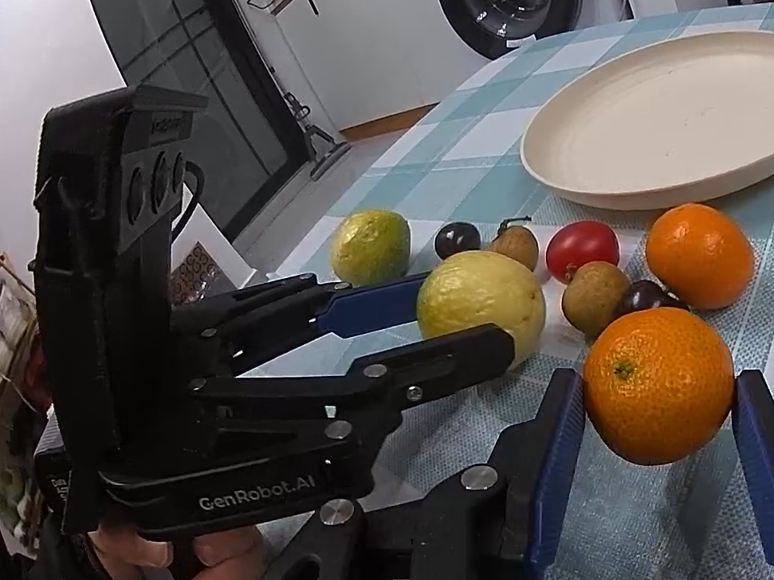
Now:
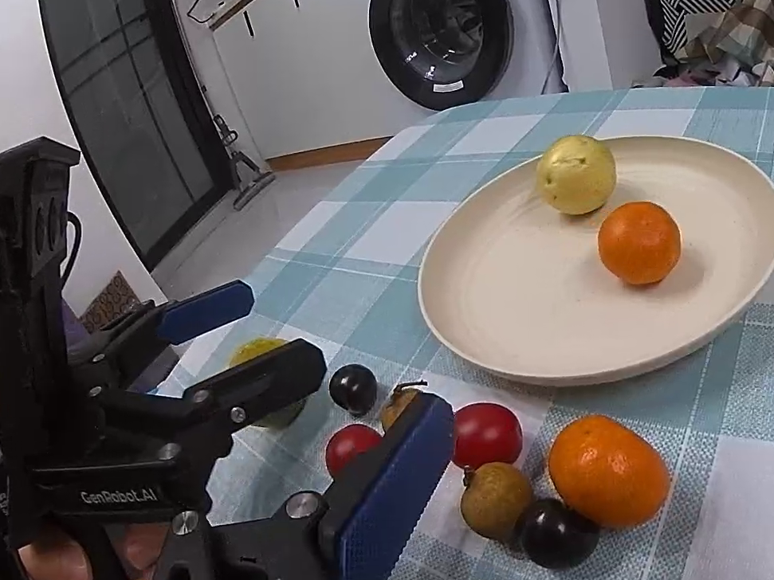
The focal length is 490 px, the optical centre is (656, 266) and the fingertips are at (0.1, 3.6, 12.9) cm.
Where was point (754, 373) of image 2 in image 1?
out of view
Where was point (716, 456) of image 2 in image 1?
out of view
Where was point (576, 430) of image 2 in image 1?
[670, 217]
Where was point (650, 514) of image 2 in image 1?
[738, 292]
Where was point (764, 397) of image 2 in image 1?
out of view
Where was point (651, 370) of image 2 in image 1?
[734, 191]
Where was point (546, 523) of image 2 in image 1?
[641, 302]
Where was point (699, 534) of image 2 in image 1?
out of view
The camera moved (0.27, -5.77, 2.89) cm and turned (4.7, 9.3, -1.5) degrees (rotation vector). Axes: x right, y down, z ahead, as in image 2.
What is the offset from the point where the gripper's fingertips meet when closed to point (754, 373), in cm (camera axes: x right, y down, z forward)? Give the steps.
Same point in image 1: out of view, so can't triangulate
Depth by eye ≈ 20.0 cm
Right of the camera ≈ 4.1 cm
Down from the camera ≈ 4.5 cm
Offset = (right, down, depth) − fingertips = (4.1, 4.5, 20.0) − (0.1, 3.6, 12.9) = (4.0, 0.9, 7.1) cm
Between the fingers? no
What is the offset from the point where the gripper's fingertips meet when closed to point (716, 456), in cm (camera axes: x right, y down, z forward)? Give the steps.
Same point in image 1: out of view, so can't triangulate
Depth by eye ≈ 17.4 cm
Right of the camera ≈ 2.3 cm
Down from the camera ≈ 7.1 cm
Offset = (right, down, depth) − fingertips = (2.3, 7.1, 17.4) − (0.1, 3.6, 12.9) = (2.2, 3.5, 4.5) cm
Between the fingers? no
